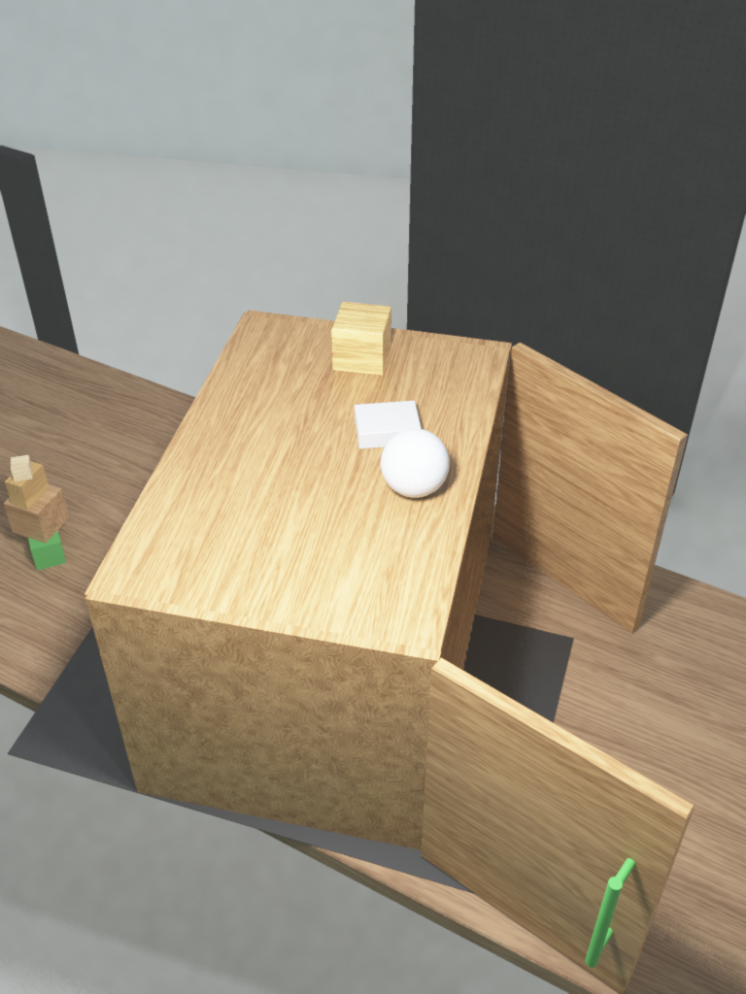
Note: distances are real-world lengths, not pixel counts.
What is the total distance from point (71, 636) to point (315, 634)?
20.59 inches

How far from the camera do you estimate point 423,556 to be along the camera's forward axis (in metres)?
1.007

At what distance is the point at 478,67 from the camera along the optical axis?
7.476 feet

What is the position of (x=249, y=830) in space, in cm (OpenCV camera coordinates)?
(-23.8, 64.1, 208.2)

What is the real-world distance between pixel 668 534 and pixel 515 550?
4.414 feet

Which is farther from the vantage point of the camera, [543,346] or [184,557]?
[543,346]

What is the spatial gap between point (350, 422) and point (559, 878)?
496mm

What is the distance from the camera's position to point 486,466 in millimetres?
1380

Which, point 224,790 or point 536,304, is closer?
point 224,790

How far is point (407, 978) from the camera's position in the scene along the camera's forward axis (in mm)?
1873

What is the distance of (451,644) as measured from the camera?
51.97 inches

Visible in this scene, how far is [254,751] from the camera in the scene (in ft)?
3.528

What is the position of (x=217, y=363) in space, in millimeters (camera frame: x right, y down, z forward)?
(-177, -152, 1232)

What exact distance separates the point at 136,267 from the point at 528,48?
70.54 inches

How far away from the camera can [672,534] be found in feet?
8.777

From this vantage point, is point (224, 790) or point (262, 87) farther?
point (262, 87)

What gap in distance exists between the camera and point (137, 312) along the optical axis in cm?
340.6
